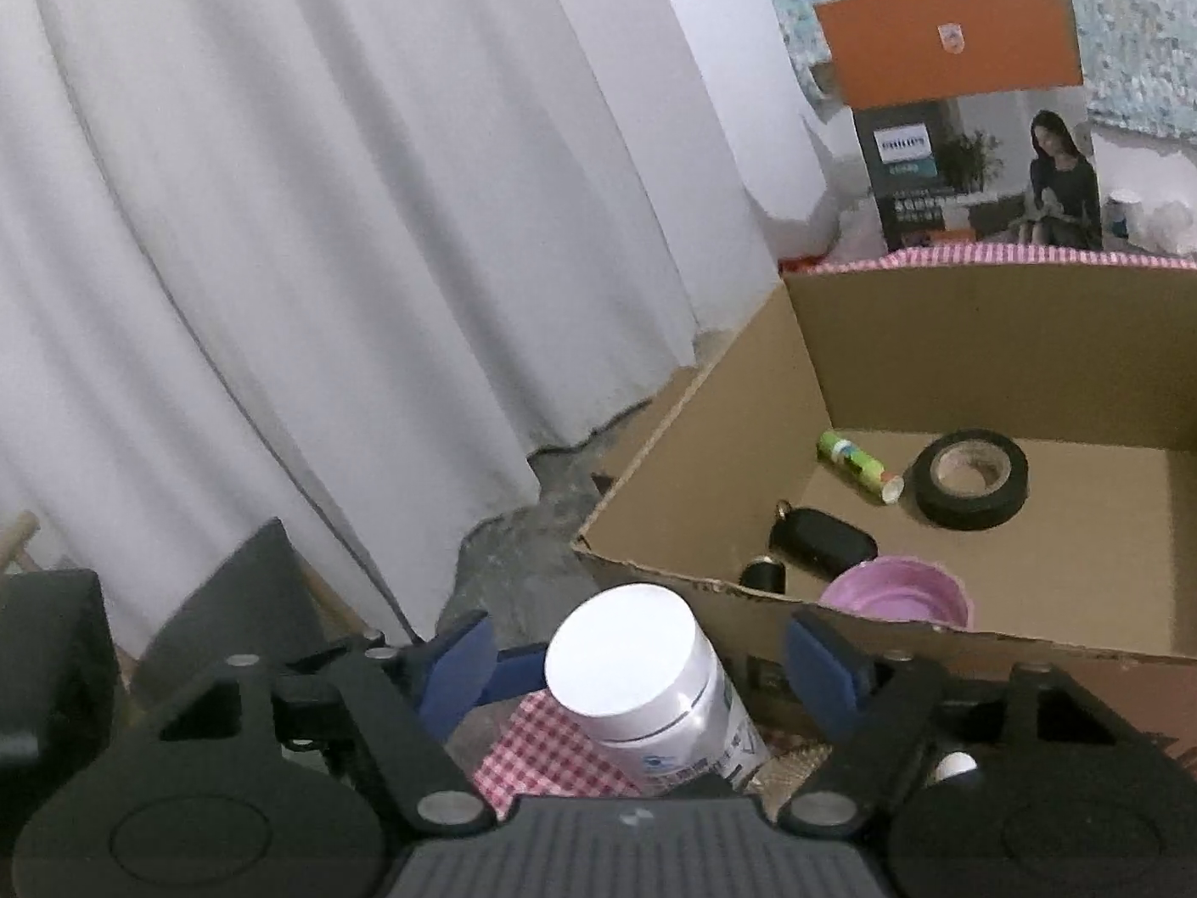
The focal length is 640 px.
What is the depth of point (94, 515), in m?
0.693
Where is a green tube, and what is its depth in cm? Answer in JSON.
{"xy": [857, 463], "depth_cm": 34.5}
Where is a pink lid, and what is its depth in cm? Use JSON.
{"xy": [899, 592], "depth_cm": 27.5}
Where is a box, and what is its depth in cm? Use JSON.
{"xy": [1053, 328], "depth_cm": 27.1}
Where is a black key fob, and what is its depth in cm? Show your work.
Pixel: (823, 540)
Edges: (810, 570), (836, 517)
Span in pixels = √((836 - 810)² + (570 - 517)²) = 59 px
Physical span ≈ 3.1 cm
Distance from the camera = focal length × physical span / span in pixels = 640 × 3.1 / 59 = 33.6 cm
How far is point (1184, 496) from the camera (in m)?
0.243
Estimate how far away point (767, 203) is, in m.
1.388
